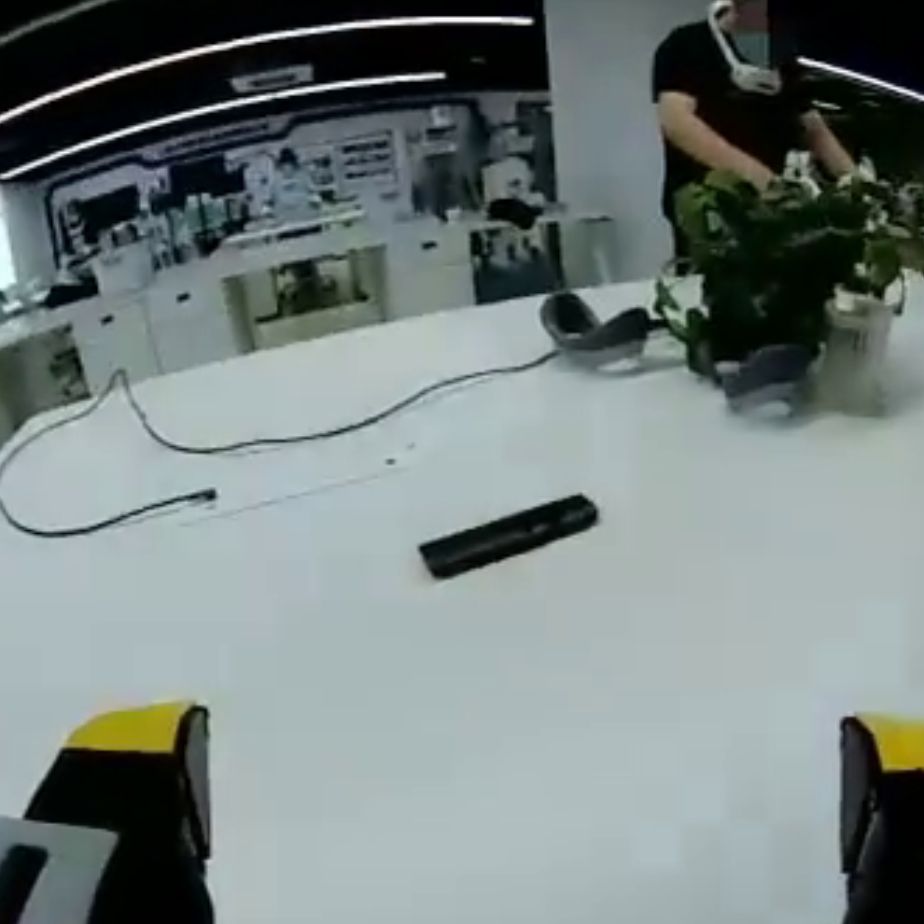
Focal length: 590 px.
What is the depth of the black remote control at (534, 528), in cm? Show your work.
Actual span ≈ 14.9 cm
Opposite edges: (424, 564), (597, 508)
Apparent span = √((597 − 424)² + (564 − 508)²) = 182 px
Depth = focal length × actual span ÷ apparent span = 590 × 14.9 ÷ 182 = 48.3 cm
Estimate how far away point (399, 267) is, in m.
2.648
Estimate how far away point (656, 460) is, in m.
0.579
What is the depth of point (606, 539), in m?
0.469
